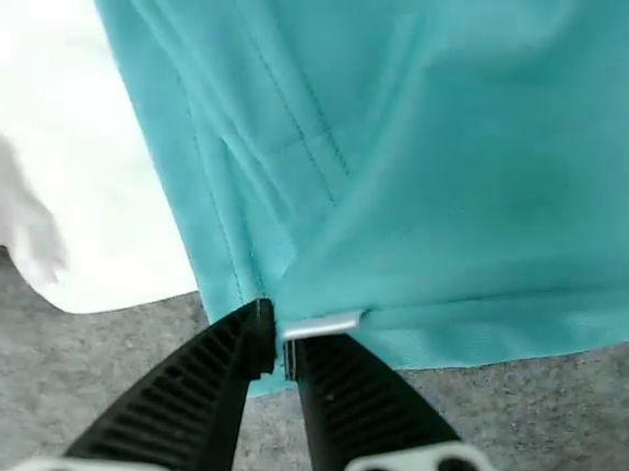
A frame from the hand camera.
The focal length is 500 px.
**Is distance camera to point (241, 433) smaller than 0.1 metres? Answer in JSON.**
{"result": false}

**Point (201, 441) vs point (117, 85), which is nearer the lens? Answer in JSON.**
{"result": "point (201, 441)"}

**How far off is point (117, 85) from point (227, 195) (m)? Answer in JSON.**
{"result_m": 0.04}

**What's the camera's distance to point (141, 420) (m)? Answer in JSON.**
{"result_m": 0.09}

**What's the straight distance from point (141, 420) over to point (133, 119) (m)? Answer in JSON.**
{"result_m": 0.08}

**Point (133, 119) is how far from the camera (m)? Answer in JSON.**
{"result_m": 0.13}

